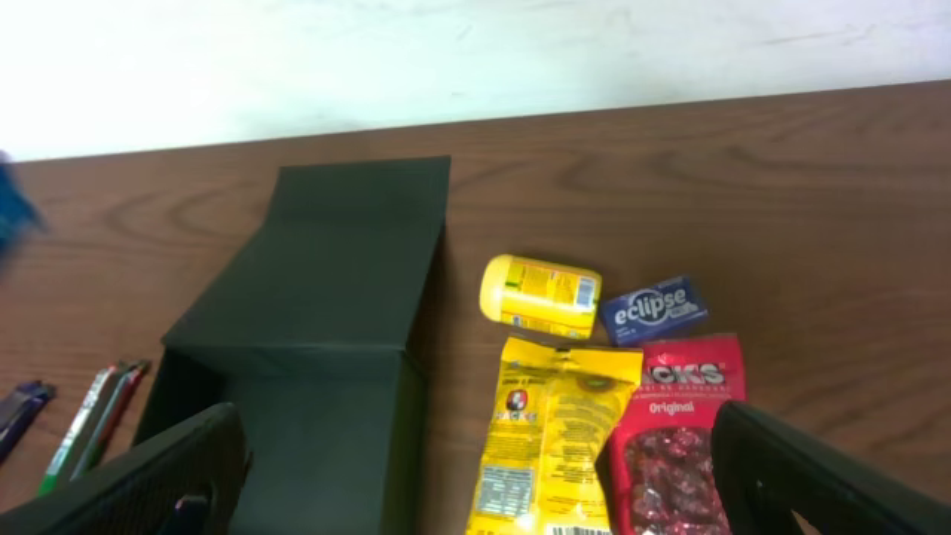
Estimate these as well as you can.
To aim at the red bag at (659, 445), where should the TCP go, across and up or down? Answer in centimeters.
Shift 13.2 cm to the right and 18.5 cm down.
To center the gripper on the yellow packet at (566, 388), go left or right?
I'd say right.
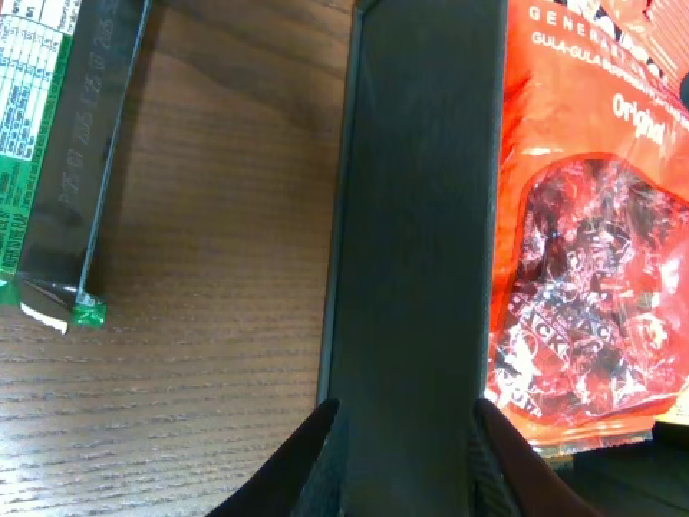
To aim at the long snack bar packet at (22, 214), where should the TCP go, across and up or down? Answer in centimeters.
Shift 8.9 cm to the left and 3.4 cm up.
